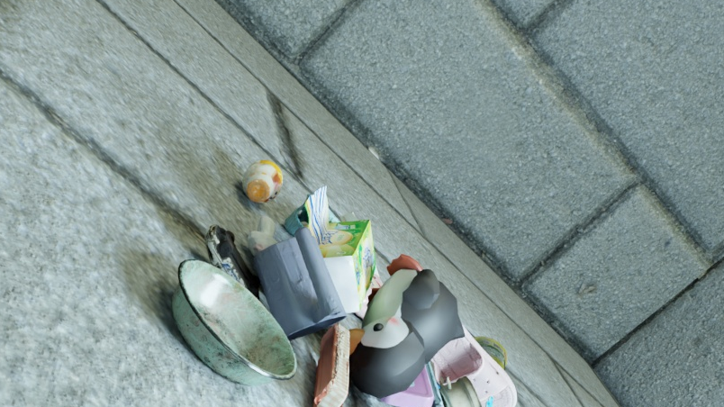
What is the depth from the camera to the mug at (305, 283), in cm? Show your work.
Edge pixels: (278, 242), (315, 332)
Real size across the line of sight: about 11.2 cm
Size in pixels = sqrt((315 - 278)^2 + (332 - 242)^2) = 97 px
Focal length: about 830 px
Depth = focal length * real size / size in pixels = 830 * 11.2 / 97 = 95.8 cm
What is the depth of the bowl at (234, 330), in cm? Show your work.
Edge pixels: (184, 260), (286, 379)
Real size across the line of sight: about 15.6 cm
Size in pixels = sqrt((286 - 184)^2 + (379 - 260)^2) = 157 px
Depth = focal length * real size / size in pixels = 830 * 15.6 / 157 = 82.5 cm
